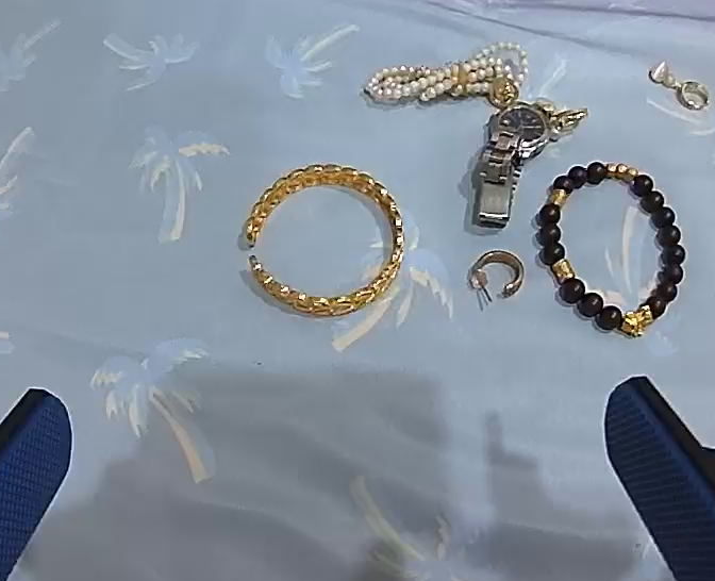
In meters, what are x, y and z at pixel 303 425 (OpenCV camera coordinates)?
(-0.017, 0.043, 0.207)

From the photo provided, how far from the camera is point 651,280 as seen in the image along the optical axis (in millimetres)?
224

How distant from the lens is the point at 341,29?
0.293m

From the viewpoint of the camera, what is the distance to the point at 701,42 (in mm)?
283

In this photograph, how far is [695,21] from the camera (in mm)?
291

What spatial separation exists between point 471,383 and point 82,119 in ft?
0.675

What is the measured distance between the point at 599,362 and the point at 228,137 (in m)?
0.171

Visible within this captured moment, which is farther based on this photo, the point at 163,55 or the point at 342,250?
the point at 163,55

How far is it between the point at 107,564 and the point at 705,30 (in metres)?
0.354

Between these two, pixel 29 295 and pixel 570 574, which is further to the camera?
pixel 29 295

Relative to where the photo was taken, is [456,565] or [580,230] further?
[580,230]

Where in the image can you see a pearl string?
[443, 78]

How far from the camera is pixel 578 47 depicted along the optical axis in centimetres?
28.1

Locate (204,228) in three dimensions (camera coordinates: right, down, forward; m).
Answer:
(-0.058, -0.023, 0.244)

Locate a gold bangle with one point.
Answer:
(321, 241)

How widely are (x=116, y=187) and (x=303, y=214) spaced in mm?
81

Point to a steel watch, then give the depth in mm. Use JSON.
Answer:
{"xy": [504, 158], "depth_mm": 236}

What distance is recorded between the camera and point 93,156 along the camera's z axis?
26.4cm

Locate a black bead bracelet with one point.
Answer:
(611, 246)

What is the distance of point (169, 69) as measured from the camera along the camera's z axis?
0.288 meters

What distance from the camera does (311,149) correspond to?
0.852 ft
